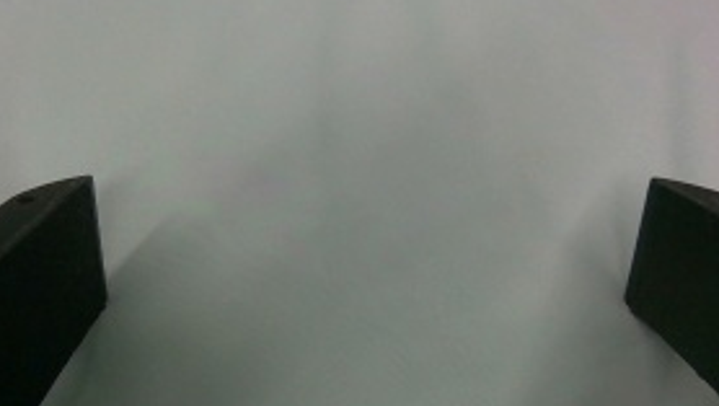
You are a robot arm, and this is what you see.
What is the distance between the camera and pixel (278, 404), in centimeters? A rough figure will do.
Looks like 9 centimetres.
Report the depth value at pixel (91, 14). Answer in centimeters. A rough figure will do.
The depth is 12 centimetres.
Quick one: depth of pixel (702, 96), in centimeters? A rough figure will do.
The camera is 12 centimetres from pixel (702, 96).
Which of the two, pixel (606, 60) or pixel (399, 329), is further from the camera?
Pixel (606, 60) is the more distant one.
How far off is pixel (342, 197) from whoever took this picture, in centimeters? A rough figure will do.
The camera is 10 centimetres from pixel (342, 197).
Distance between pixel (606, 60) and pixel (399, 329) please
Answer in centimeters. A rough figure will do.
My estimate is 7 centimetres.
